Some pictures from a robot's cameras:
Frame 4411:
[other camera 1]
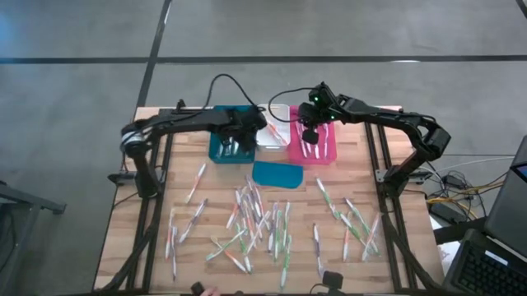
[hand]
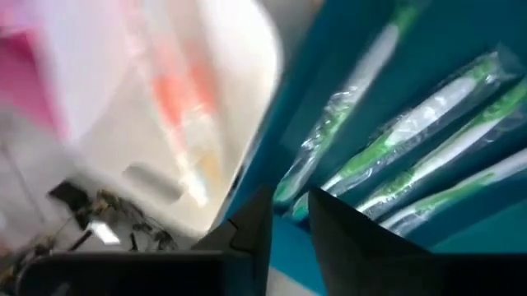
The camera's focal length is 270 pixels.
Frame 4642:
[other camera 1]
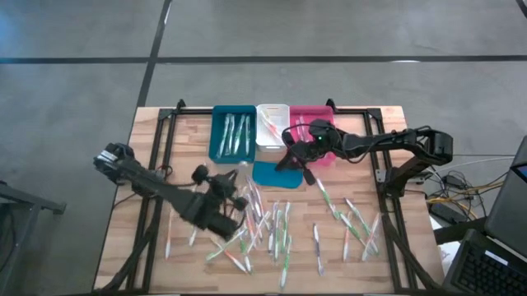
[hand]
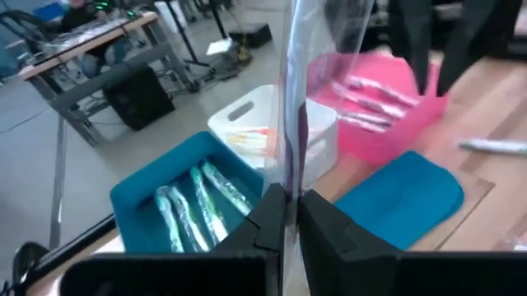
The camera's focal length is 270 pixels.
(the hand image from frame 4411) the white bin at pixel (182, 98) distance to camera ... 200 mm.
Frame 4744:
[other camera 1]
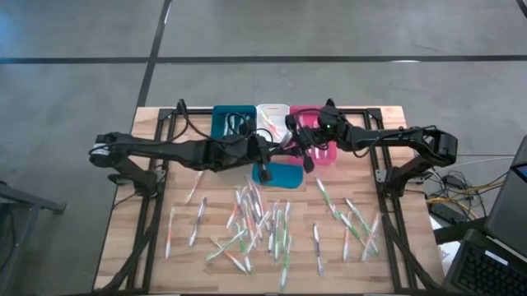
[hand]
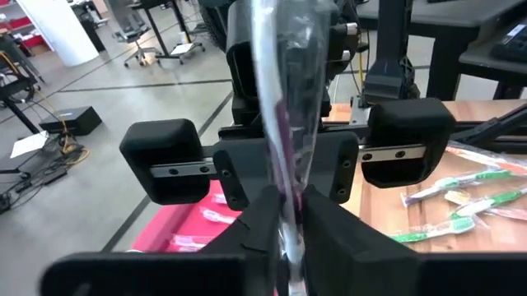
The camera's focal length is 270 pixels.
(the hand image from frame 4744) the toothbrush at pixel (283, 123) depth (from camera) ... 99 mm.
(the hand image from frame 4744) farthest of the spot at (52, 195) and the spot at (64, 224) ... The spot at (52, 195).
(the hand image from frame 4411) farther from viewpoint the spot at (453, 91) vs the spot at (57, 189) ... The spot at (57, 189).
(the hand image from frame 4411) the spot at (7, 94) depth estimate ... 251 mm.
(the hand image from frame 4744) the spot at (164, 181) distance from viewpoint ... 182 mm.
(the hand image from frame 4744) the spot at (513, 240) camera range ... 353 mm.
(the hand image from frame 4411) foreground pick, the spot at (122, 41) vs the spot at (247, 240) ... The spot at (247, 240).
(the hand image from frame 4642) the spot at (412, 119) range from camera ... 366 mm.
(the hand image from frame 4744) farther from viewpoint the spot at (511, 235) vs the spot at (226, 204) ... The spot at (226, 204).
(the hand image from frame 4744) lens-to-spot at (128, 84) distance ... 3863 mm.
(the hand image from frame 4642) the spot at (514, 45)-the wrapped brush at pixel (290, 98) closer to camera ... The wrapped brush at pixel (290, 98).
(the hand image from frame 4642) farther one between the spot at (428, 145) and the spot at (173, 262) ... The spot at (428, 145).
